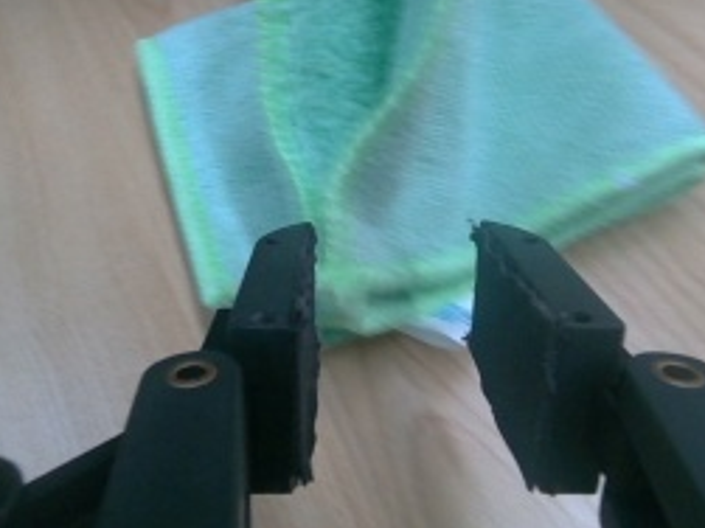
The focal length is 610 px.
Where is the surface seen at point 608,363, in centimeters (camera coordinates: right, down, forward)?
(3.0, 1.2, 7.3)

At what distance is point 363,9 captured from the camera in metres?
0.161

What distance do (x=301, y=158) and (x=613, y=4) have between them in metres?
0.125

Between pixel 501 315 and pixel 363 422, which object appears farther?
pixel 363 422

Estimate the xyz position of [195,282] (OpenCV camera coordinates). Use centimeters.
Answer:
(-4.3, 0.5, 16.7)

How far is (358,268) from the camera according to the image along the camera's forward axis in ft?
0.418

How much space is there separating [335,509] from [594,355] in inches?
3.30

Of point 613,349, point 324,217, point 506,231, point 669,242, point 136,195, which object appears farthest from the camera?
point 136,195

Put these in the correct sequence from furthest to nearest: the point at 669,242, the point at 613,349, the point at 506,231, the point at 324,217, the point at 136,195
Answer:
the point at 136,195 > the point at 669,242 > the point at 324,217 > the point at 506,231 > the point at 613,349

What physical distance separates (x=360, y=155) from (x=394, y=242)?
0.024 meters

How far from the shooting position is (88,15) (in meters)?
0.224

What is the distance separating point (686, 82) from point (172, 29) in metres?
0.164

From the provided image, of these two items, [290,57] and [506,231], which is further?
[290,57]

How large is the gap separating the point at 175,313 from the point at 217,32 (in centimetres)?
9.7

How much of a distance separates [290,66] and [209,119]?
0.129ft

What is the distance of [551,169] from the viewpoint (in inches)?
5.99

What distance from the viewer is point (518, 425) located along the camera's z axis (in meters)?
0.084

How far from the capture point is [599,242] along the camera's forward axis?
0.160 m

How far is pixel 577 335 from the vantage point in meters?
0.072

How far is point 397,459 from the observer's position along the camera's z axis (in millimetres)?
141

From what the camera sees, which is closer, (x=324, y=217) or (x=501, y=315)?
(x=501, y=315)

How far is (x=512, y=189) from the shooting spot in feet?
0.493

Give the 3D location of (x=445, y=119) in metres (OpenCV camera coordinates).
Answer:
(0.024, -0.037, 0.155)
